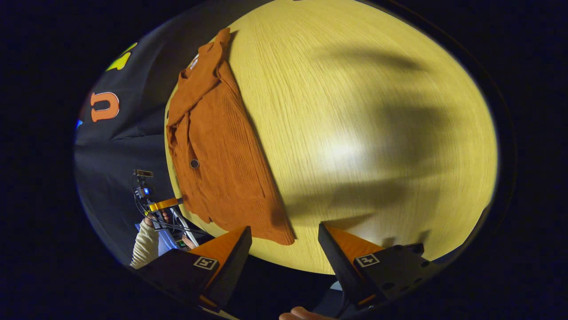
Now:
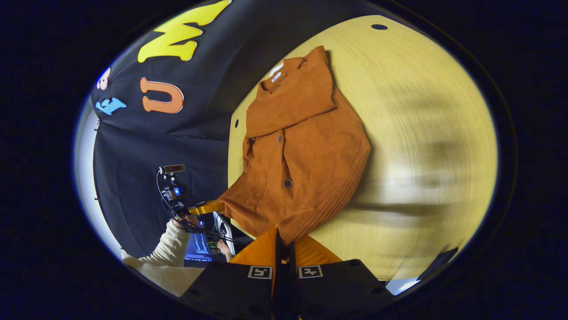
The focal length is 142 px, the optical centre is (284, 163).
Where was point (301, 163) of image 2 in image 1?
[200, 140]
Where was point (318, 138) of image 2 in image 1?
[208, 113]
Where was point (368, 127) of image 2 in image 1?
[243, 92]
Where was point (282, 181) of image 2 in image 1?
[189, 162]
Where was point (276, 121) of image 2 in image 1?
[182, 104]
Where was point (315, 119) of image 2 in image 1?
[206, 96]
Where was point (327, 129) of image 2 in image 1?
[213, 103]
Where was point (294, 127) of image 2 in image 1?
[195, 108]
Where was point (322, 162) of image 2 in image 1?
[211, 135]
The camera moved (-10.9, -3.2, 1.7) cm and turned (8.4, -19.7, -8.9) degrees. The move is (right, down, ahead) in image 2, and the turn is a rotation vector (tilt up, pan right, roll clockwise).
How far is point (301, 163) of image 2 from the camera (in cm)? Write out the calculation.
Match in image 1: (200, 140)
Lens distortion: too large to triangulate
Estimated depth ≈ 29.7 cm
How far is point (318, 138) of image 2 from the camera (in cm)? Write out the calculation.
Match in image 1: (208, 113)
Lens distortion: too large to triangulate
Estimated depth ≈ 26.4 cm
